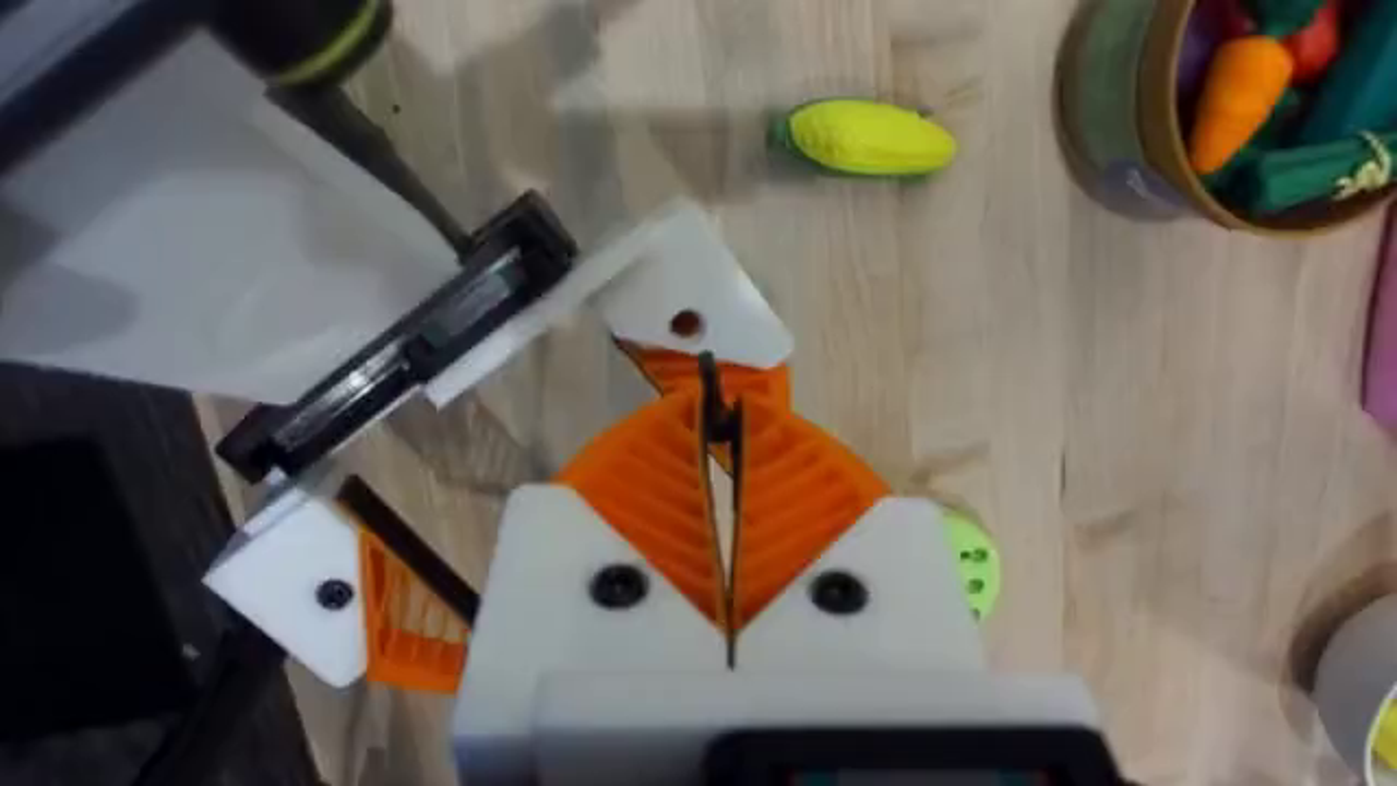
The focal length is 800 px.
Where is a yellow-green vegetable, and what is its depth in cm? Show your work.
Location: (872, 136)
Opposite edges: (769, 133), (954, 142)
Size in the image = sqrt((954 - 769)**2 + (142 - 133)**2) = 185 px
Actual size ~ 8.7 cm
Depth = focal length * actual size / size in the image = 800 * 8.7 / 185 = 37.6 cm
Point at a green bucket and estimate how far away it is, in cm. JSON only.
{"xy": [1092, 132], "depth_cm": 37.4}
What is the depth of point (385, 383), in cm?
20.9
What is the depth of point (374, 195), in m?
0.17
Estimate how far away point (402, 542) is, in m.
0.24
